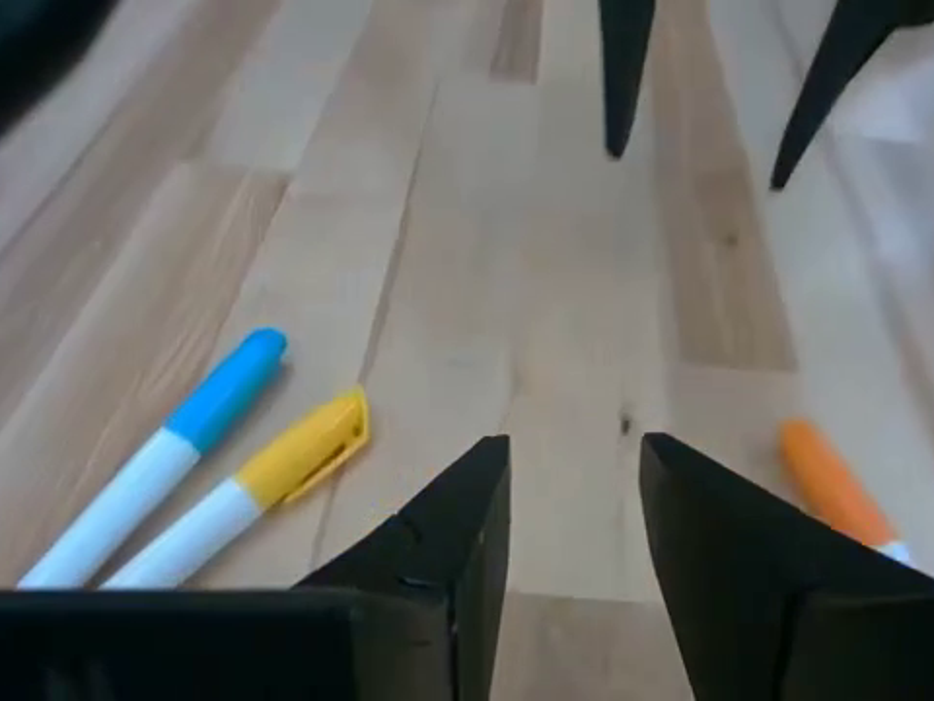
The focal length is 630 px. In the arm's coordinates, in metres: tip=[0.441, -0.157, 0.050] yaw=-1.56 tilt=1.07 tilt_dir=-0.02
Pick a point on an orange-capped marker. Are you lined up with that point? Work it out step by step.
Orange-capped marker: pixel (845, 509)
Where the gripper would land if it went straight down: (555, 585)
Offset right in the image: about 0.073 m
Offset up in the image: about 0.016 m
Image right, in the arm's axes = (cos(yaw), sin(yaw)) = (cos(-1.56), sin(-1.56)) = (0.011, -1.000)
Image up, in the arm's axes = (-sin(yaw), cos(yaw)) = (1.000, 0.011)
Move = offset right * image right + offset up * image up = 0.073 * (0.011, -1.000) + 0.016 * (1.000, 0.011) = (0.017, -0.073) m
Goal = tip + move = (0.441, -0.157) + (0.017, -0.073) = (0.458, -0.230) m
Distance to move = sqrt(0.017^2 + (-0.073)^2) = 0.075 m
Lined up (within 0.02 m)? 0.075 >= 0.02, so no
